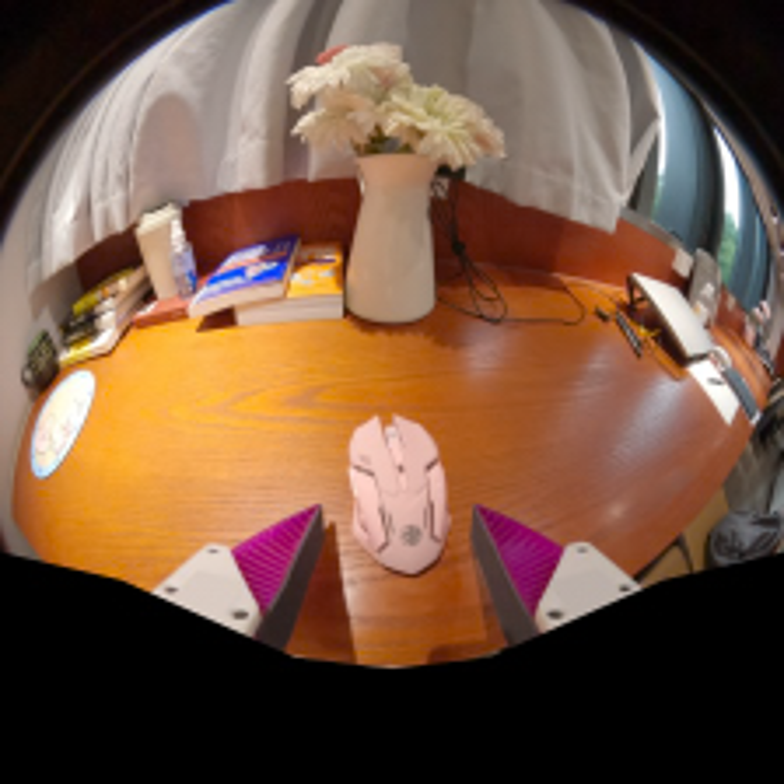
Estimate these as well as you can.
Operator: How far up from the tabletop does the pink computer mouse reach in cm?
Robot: It's 4.1 centimetres tall.
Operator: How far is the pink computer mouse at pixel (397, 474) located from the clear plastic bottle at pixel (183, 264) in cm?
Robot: approx 43.2 centimetres
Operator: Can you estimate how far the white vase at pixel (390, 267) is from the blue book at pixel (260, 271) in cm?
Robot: Around 18.5 centimetres.
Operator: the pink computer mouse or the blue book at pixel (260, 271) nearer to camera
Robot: Looks like the pink computer mouse.
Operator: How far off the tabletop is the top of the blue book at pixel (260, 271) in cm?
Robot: Its top is 6.2 centimetres up.
